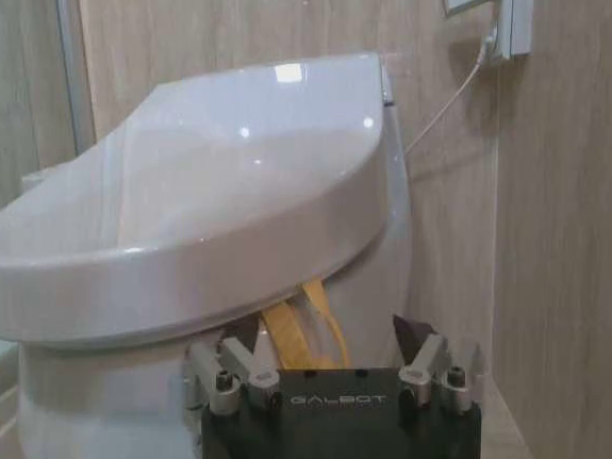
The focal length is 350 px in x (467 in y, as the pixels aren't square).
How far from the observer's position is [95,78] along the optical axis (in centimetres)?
90.7

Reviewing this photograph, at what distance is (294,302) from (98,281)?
120 mm

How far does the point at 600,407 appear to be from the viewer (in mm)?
405

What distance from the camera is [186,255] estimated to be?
0.202 meters

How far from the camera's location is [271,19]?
0.837m

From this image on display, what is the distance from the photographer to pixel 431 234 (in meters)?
0.817

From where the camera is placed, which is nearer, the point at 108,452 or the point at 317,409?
the point at 317,409

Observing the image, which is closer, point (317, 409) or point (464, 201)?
point (317, 409)

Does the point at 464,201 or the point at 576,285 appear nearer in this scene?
the point at 576,285

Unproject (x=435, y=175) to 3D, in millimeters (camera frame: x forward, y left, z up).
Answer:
(799, -307, 96)

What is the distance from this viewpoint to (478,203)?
0.775 metres

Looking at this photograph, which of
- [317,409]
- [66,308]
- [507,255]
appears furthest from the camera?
[507,255]

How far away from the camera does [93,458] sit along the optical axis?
22.5 centimetres

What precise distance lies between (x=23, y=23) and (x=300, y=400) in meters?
1.034

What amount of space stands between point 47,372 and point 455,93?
80.5 centimetres

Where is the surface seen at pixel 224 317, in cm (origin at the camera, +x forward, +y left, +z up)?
(21.5, 5.1, -4.1)

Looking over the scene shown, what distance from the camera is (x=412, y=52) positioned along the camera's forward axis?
0.786 metres

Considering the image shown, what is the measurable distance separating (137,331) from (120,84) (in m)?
0.861

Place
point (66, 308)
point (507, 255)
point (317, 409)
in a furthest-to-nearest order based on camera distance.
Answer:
point (507, 255)
point (66, 308)
point (317, 409)

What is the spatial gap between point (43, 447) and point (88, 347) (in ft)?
0.239

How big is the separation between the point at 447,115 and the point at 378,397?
29.46 inches

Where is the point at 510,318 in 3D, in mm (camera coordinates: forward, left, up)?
(670, -408, -133)

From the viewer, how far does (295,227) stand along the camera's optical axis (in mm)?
233
